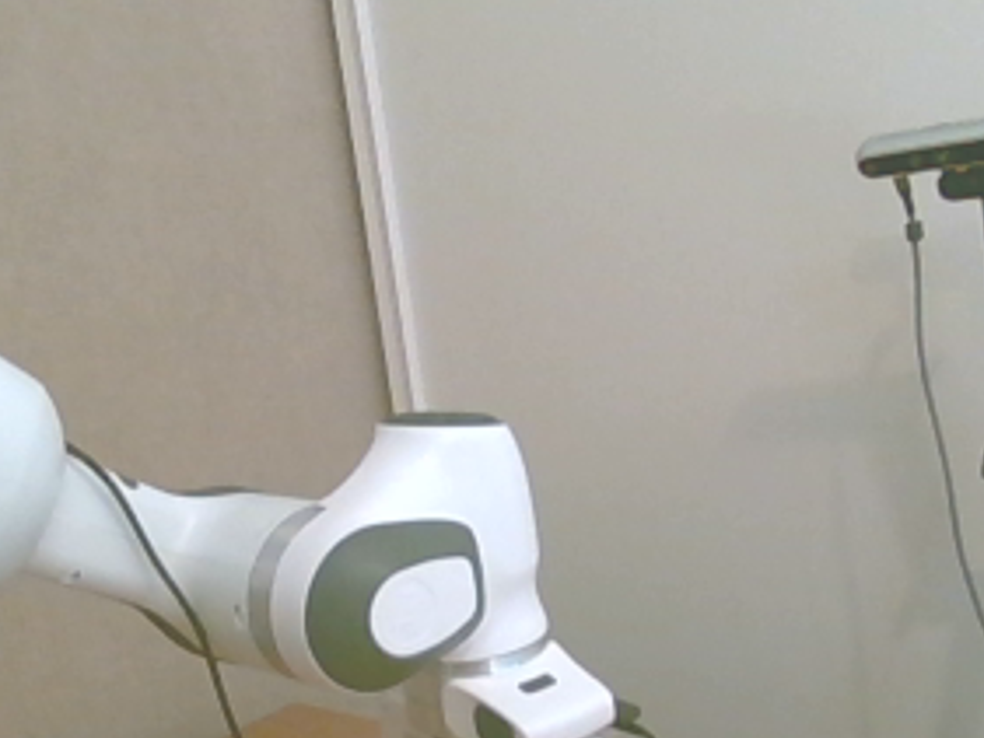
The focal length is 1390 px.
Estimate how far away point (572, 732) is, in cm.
73.7
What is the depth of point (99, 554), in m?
0.70
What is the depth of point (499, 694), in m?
0.75
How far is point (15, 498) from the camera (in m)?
0.54
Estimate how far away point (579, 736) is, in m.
0.74
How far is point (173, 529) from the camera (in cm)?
73.7
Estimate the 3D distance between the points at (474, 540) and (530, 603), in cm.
6.9
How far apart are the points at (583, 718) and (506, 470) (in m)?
0.14
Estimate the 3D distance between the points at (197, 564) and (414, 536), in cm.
12.6
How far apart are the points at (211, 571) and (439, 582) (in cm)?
12.4
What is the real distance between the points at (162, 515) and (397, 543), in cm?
13.5
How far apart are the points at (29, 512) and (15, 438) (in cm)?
3.0
